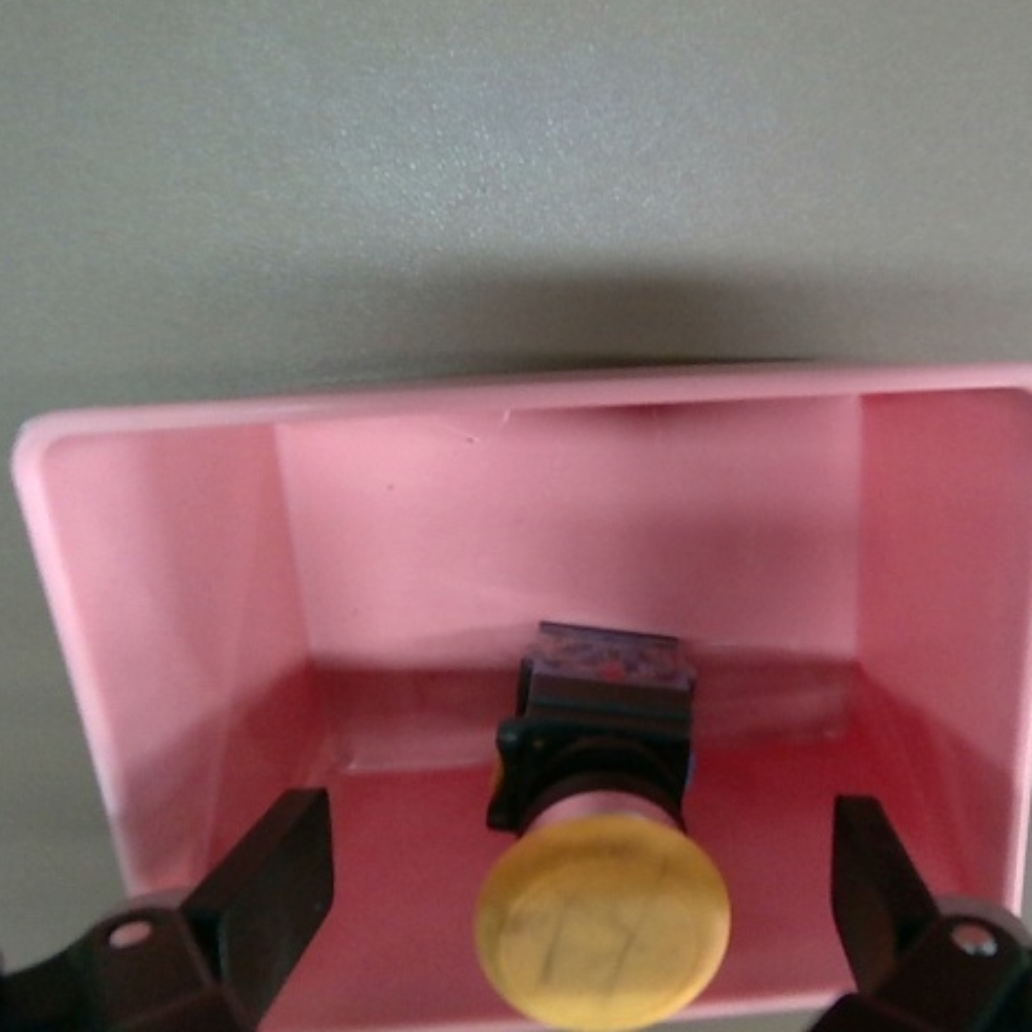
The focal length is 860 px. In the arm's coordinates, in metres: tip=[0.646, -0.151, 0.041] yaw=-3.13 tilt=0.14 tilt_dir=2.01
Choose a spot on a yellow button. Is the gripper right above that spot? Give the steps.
Yellow button: pixel (602, 924)
Going straight down, the gripper lands at: (590, 816)
Offset right in the picture ≈ 0.001 m
Offset up in the picture ≈ 0.008 m (as if seen from straight overhead; perspective puts the point's pixel below the landing spot)
Picture right, in the arm's axes = (cos(yaw), sin(yaw)) = (cos(-3.13), sin(-3.13)) = (-1.000, -0.012)
Picture up, in the arm's axes = (-sin(yaw), cos(yaw)) = (0.012, -1.000)
Move = offset right × picture right + offset up × picture up = 0.001 × (-1.000, -0.012) + 0.008 × (0.012, -1.000) = (-0.001, -0.008) m
Target = tip + move = (0.646, -0.151) + (-0.001, -0.008) = (0.645, -0.159) m
Distance to move = √((-0.001)² + (-0.008)²) = 0.008 m
Lined up (within 0.02 m)? 0.008 < 0.02, so yes
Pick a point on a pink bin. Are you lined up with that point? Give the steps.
Pink bin: pixel (951, 613)
Going straight down, the gripper lands at: (590, 816)
Offset right in the picture ≈ 0.067 m
Offset up in the picture ≈ 0.039 m
Picture right, in the arm's axes = (cos(yaw), sin(yaw)) = (cos(-3.13), sin(-3.13)) = (-1.000, -0.012)
Picture up, in the arm's axes = (-sin(yaw), cos(yaw)) = (0.012, -1.000)
Move = offset right × picture right + offset up × picture up = 0.067 × (-1.000, -0.012) + 0.039 × (0.012, -1.000) = (-0.067, -0.040) m
Target = tip + move = (0.646, -0.151) + (-0.067, -0.040) = (0.579, -0.191) m
Distance to move = √((-0.067)² + (-0.040)²) = 0.078 m
Lined up (within 0.02 m)? 0.078 ≥ 0.02, so no
